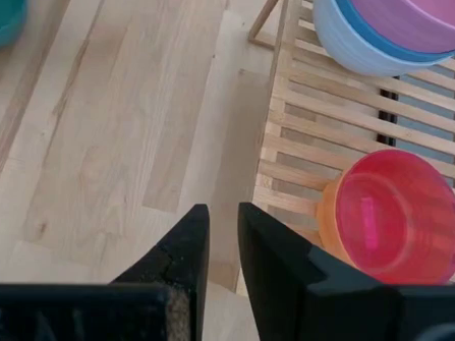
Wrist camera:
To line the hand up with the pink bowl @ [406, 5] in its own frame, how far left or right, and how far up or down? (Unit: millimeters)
Right: 149 millimeters, up: 77 millimeters
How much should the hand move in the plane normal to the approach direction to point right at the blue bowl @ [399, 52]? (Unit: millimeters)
Right: 165 millimeters, up: 43 millimeters
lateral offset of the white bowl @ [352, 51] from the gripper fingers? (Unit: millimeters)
Right: 137 millimeters
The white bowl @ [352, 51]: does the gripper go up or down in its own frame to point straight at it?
Up
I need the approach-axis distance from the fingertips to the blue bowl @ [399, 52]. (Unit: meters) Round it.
About 0.19 meters
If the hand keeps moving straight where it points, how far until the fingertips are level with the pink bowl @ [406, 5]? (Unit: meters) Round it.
About 0.17 meters
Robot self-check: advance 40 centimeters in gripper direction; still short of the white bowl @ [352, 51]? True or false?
False
